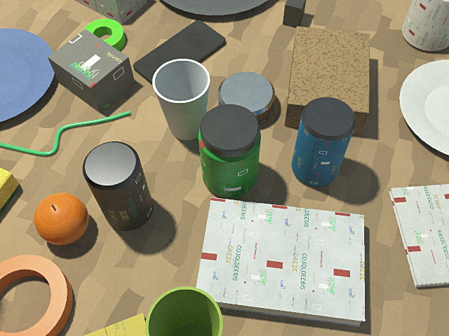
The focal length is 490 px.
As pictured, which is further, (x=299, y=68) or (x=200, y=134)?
(x=299, y=68)

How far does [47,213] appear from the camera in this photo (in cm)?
60.0

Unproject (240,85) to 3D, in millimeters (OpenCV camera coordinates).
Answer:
(23, -123, 732)

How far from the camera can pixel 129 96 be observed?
76.8 centimetres

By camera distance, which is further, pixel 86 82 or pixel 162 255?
pixel 86 82

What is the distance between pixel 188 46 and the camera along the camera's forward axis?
2.659 ft

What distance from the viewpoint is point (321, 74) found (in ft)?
2.346

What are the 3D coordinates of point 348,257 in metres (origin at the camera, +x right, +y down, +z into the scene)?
(0.152, 0.109, 0.602)

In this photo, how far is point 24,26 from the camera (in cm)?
85.0

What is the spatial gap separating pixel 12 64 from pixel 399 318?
0.690 metres

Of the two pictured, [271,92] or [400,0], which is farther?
[400,0]

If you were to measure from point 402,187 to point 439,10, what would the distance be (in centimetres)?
27.8

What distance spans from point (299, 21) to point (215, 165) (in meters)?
0.363

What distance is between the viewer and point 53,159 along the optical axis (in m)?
0.711

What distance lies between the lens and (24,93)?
0.766m

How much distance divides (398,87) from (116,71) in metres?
0.436

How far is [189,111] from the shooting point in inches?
25.73
